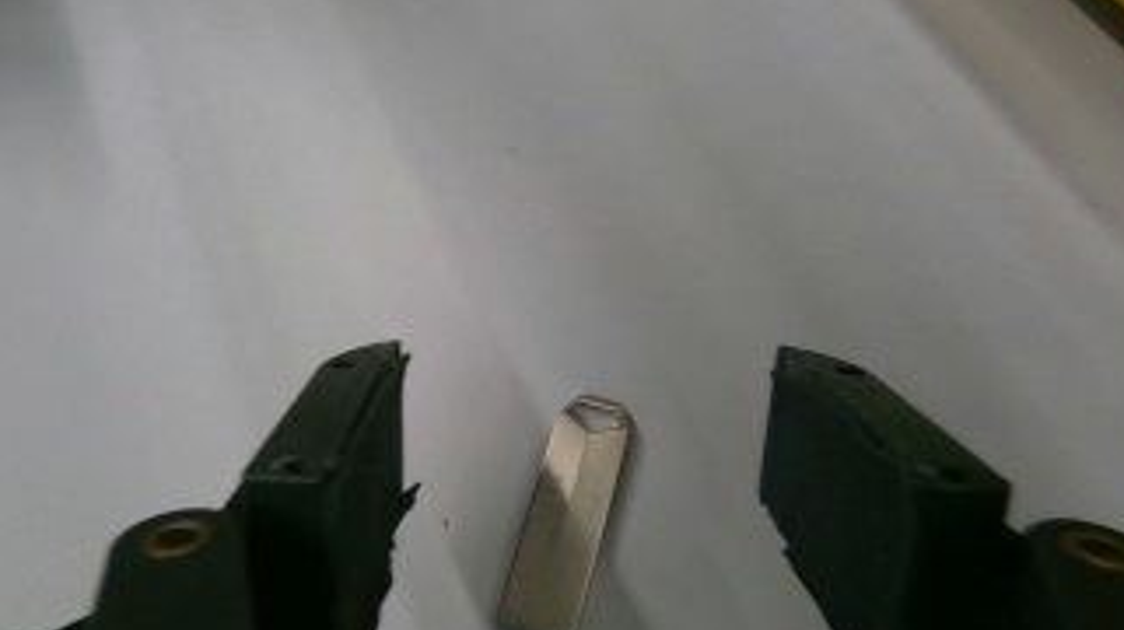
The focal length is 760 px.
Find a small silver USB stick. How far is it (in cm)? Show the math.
Location: (569, 516)
Endpoints: (531, 507), (605, 529)
Span in the image = sqrt((605 - 531)^2 + (529 - 507)^2) = 77 px
Real span ≈ 1.2 cm
Depth = focal length * real span / span in the image = 760 * 1.2 / 77 = 11.8 cm
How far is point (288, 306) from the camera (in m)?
0.14
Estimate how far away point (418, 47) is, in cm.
16.7
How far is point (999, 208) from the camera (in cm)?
13.7
